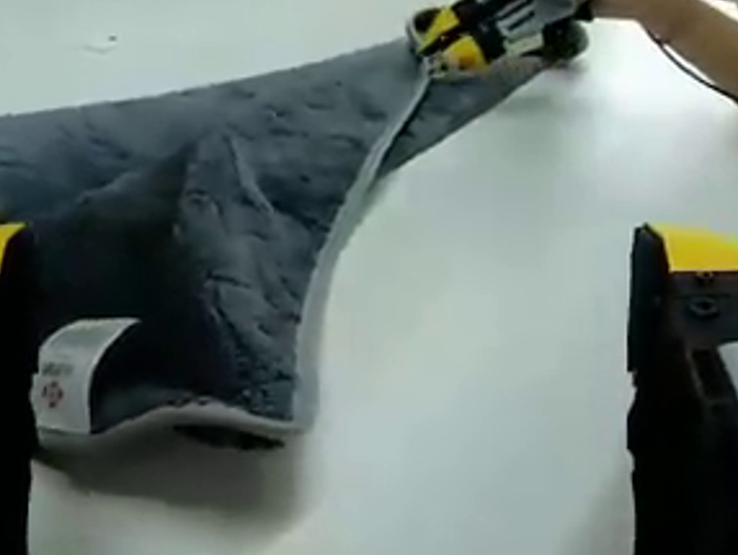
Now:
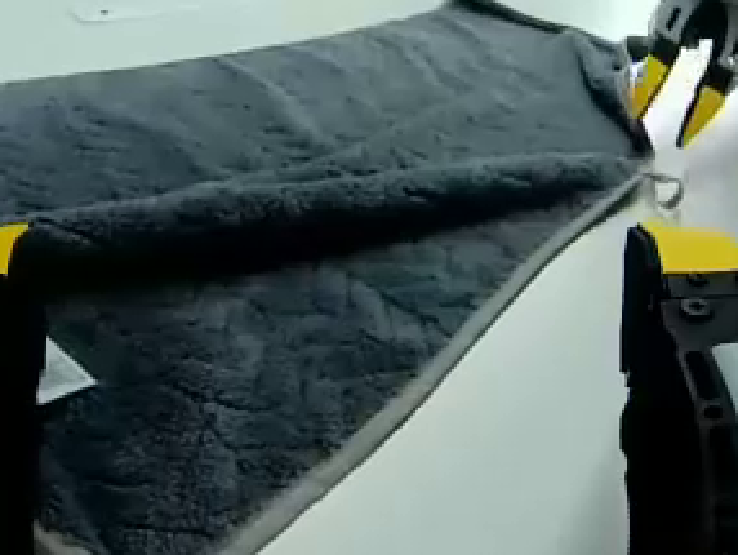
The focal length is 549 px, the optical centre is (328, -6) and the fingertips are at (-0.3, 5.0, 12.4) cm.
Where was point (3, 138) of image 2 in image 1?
[17, 174]
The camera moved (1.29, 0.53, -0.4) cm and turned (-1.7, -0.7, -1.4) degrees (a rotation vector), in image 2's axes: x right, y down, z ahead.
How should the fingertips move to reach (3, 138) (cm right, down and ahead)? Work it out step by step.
Match in image 1: (17, 174)
Lens distortion: too large to triangulate
Depth by eye ≈ 25.7 cm
Right of the camera ≈ -17.9 cm
Down from the camera ≈ 7.9 cm
Offset = (right, down, depth) - fingertips = (-17.9, 7.9, 25.7) - (-0.3, 5.0, 12.4) = (-17.6, 2.9, 13.3) cm
Between the fingers? no
